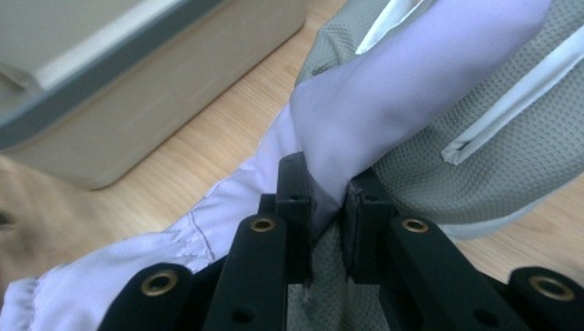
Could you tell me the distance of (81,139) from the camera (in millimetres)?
180

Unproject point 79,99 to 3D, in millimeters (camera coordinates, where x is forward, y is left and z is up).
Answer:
(162, 116, 36)

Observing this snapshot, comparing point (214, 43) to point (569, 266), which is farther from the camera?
point (214, 43)

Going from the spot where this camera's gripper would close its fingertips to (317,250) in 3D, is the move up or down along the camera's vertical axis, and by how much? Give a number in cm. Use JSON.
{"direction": "down", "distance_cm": 1.9}

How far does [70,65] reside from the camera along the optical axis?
11.56 inches

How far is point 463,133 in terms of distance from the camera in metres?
0.090

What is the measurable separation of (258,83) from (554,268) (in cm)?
23.3

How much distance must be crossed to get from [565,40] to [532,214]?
143 millimetres

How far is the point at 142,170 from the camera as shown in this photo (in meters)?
0.228

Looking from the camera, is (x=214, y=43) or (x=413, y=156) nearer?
(x=413, y=156)

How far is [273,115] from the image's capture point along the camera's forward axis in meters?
0.237

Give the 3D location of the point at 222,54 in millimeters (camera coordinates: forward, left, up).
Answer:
(222, 51, 82)

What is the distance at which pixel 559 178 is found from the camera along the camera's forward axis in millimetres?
83

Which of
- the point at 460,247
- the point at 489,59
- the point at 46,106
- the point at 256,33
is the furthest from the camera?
the point at 256,33

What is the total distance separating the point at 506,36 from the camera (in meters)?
0.061

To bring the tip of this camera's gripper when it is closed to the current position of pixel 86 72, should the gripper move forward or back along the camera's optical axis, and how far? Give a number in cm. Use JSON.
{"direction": "forward", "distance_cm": 4.4}

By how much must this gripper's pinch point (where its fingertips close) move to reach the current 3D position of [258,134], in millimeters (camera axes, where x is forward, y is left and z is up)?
(117, 34, 30)

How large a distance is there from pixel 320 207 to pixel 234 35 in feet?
0.570

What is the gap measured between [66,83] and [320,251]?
15.5 cm

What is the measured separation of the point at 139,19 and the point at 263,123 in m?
0.202

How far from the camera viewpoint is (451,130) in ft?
0.298

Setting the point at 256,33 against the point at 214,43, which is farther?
the point at 256,33

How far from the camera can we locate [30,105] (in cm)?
14.7

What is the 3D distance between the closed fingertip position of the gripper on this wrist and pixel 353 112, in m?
0.038

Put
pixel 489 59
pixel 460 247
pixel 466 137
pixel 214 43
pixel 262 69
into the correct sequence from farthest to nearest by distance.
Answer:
pixel 262 69
pixel 214 43
pixel 460 247
pixel 466 137
pixel 489 59

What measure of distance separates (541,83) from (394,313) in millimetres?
70

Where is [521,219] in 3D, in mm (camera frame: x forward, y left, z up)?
(178, -138, -33)
